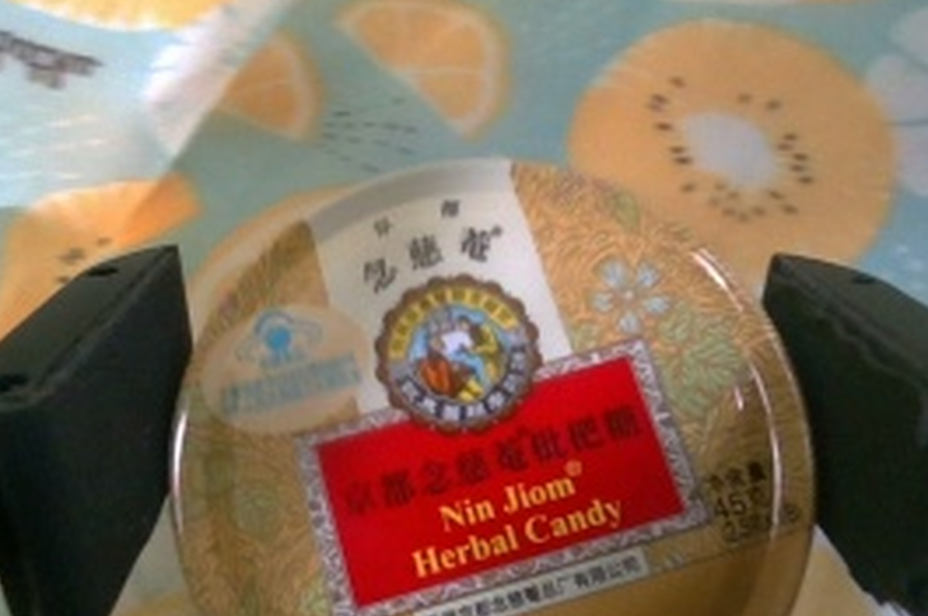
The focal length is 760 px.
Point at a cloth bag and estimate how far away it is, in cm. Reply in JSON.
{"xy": [800, 141], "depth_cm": 11.8}
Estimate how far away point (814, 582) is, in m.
0.098
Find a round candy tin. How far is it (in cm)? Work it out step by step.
Location: (492, 488)
Edges: (176, 472), (810, 472)
Size in pixels = 810 − 176 = 634 px
Real size ≈ 6.1 cm
Depth = focal length × real size ÷ size in pixels = 760 × 6.1 ÷ 634 = 7.3 cm
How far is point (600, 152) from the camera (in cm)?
12.1
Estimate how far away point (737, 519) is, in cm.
7.1
